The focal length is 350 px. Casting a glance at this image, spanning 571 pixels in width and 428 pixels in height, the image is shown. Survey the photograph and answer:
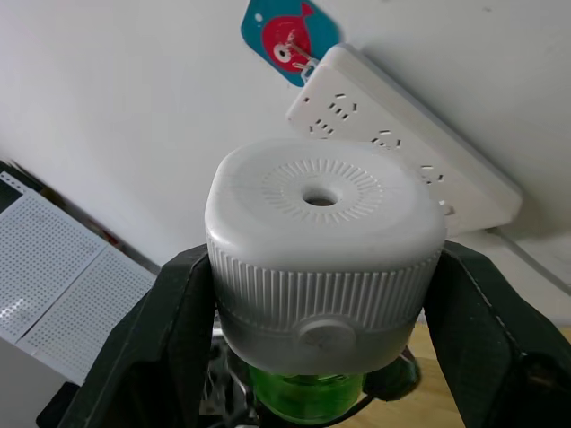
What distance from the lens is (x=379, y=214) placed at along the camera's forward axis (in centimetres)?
7.8

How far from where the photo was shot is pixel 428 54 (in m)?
0.230

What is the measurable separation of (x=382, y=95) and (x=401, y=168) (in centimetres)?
16.2

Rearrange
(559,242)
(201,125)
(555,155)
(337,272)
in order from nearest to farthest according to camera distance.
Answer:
(337,272), (555,155), (559,242), (201,125)

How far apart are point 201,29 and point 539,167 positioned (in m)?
0.301

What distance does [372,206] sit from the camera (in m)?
0.081

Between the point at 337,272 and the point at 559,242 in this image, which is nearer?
the point at 337,272

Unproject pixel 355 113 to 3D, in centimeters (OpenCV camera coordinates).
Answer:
(5.2, -7.5, 26.1)

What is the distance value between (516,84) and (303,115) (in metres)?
0.149

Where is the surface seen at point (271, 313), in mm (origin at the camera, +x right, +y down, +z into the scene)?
(-3, 21, 75)

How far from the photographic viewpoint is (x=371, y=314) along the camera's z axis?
7.6cm

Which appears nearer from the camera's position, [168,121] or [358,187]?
[358,187]

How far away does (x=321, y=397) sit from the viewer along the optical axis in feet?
0.323

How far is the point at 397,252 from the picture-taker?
2.75 inches

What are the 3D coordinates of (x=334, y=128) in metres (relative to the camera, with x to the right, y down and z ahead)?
(0.040, -0.069, 0.284)

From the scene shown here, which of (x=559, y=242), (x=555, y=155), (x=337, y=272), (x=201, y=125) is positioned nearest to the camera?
(x=337, y=272)

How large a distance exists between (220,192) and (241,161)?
0.016 m

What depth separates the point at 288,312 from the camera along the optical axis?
0.244 feet

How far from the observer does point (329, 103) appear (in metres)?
0.267

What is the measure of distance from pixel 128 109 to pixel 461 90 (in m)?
0.447

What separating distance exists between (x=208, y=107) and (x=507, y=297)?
398 millimetres

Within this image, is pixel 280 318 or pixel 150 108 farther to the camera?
pixel 150 108

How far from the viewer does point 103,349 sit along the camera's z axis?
6.1 centimetres
